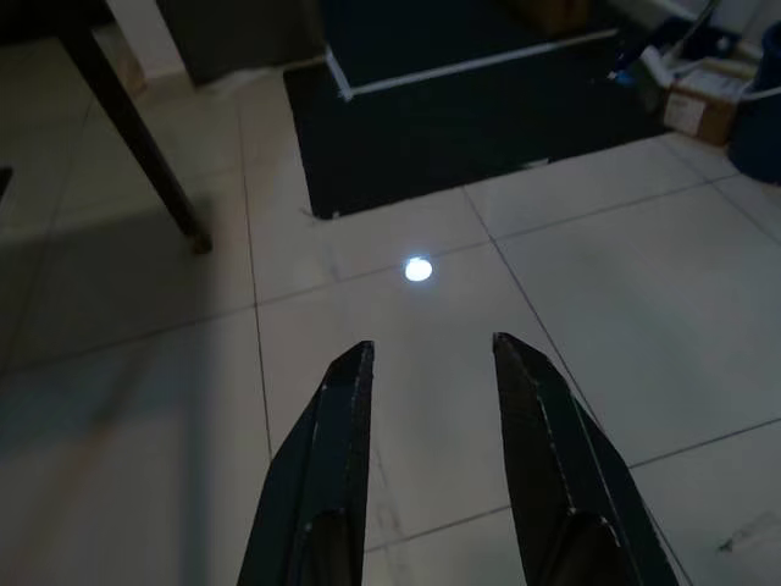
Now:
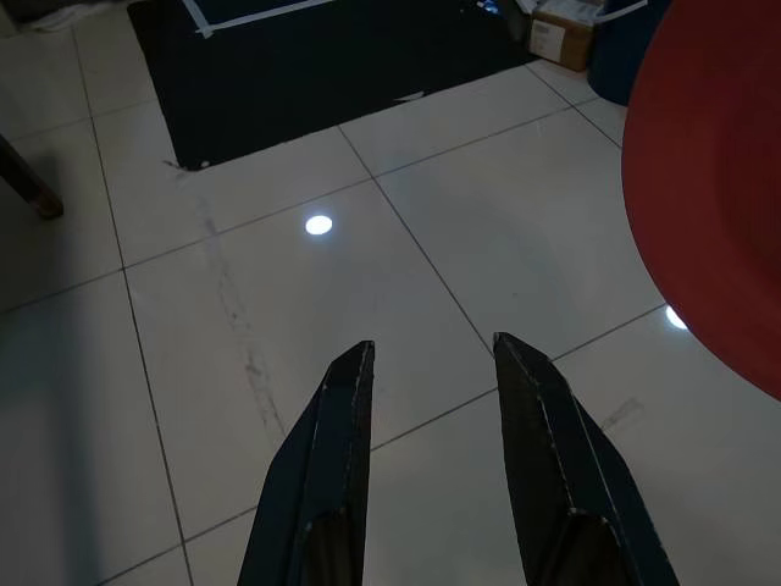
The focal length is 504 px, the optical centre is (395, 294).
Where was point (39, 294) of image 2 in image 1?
[184, 320]
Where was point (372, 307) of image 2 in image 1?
[483, 368]
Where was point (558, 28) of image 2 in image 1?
[697, 103]
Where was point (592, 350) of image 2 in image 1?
[721, 447]
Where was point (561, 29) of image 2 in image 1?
[701, 104]
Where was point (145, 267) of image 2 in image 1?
[274, 306]
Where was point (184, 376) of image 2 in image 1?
[299, 413]
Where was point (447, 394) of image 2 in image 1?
hidden
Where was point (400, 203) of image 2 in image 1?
[518, 267]
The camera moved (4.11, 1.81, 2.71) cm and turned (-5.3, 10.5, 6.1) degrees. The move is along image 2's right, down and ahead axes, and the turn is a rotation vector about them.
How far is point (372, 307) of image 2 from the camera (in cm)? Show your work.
Match in image 1: (483, 368)
Lens distortion: small
With the camera's turn undone = (483, 368) rotated by (5.3, -10.5, -6.1) degrees = (394, 315)
Parallax in x = 394 - 372 = 22 px
Pixels from centre = 394 - 395 = -1 px
Depth = (focal length * move right - pixels from centre * move ahead) / parallax = (504 * 4.11 - (-1) * 2.71) / 22 = (2071.44 - (-2.71)) / 22 = 2074.15 / 22 = 94.3 cm
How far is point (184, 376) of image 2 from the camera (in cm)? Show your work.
Match in image 1: (299, 413)
Lens distortion: small
With the camera's turn undone = (299, 413) rotated by (5.3, -10.5, -6.1) degrees = (213, 384)
Parallax in x = 213 - 184 = 29 px
Pixels from centre = 213 - 395 = -182 px
Depth = (focal length * move right - pixels from centre * move ahead) / parallax = (504 * 4.11 - (-182) * 2.71) / 29 = (2071.44 - (-493.22)) / 29 = 2564.66 / 29 = 88.4 cm
